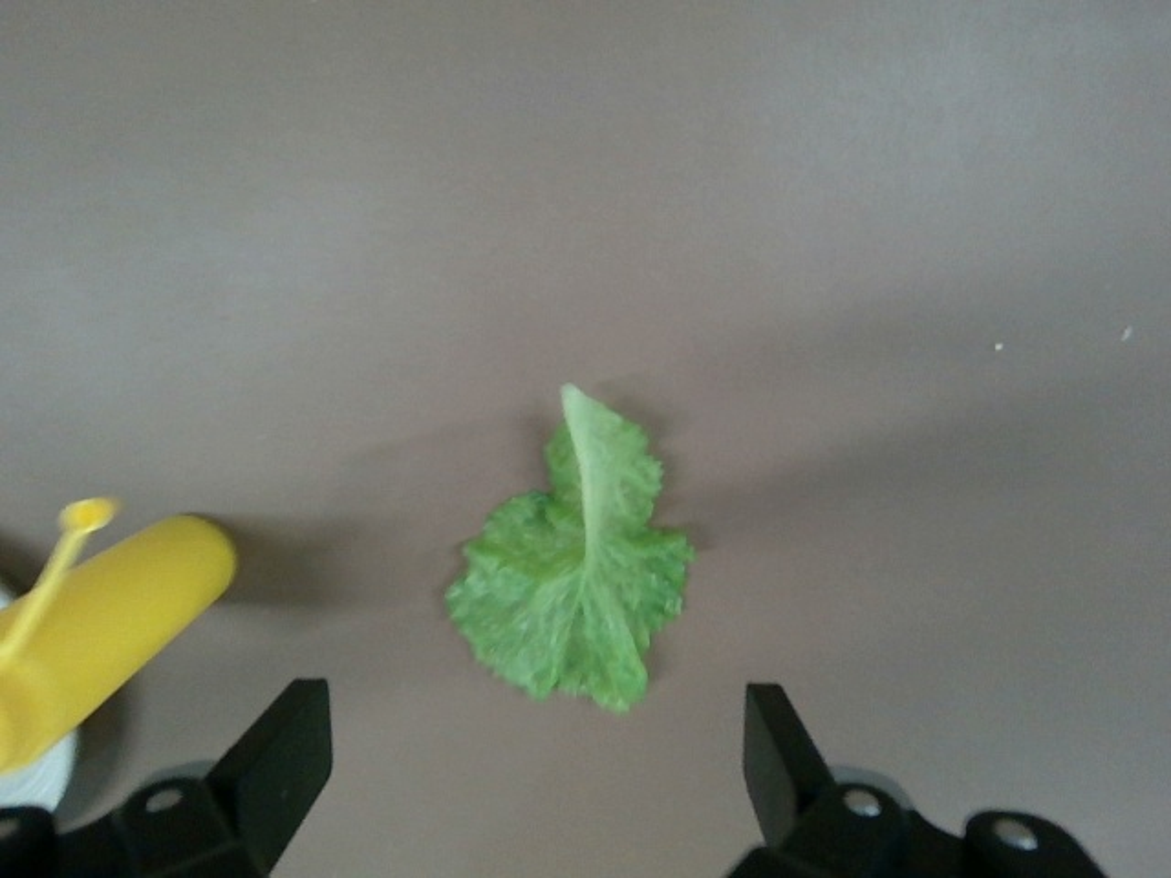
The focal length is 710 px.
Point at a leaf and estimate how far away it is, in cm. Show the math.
Location: (568, 589)
Opposite edges: (514, 685), (654, 459)
Apparent size = sqrt((654 - 514)**2 + (685 - 459)**2) = 266 px
Actual size ~ 13.9 cm
Depth = focal length * actual size / apparent size = 710 * 13.9 / 266 = 37.1 cm
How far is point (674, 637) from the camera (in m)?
0.38
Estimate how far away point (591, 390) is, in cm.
34.6
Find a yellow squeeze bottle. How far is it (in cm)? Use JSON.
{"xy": [79, 635], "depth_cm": 24.0}
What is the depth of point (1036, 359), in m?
0.35
